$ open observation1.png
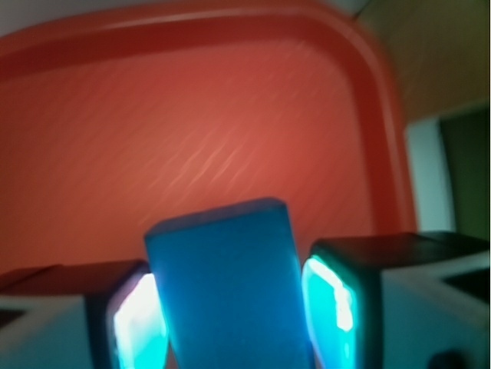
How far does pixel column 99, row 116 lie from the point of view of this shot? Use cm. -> 13.2
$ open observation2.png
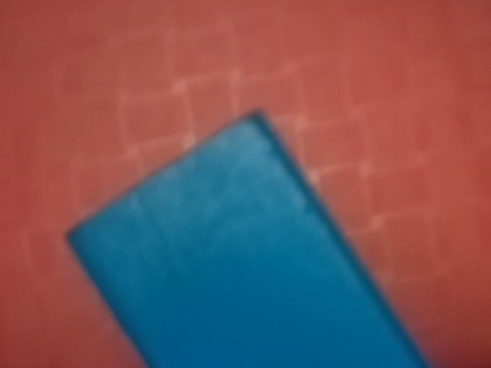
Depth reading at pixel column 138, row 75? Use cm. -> 9.7
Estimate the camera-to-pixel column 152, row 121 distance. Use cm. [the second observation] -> 9.5
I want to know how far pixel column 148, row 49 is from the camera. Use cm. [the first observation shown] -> 13.1
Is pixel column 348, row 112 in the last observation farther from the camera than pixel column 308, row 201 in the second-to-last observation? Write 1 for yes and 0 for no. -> 0
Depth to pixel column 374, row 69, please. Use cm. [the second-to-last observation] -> 12.7
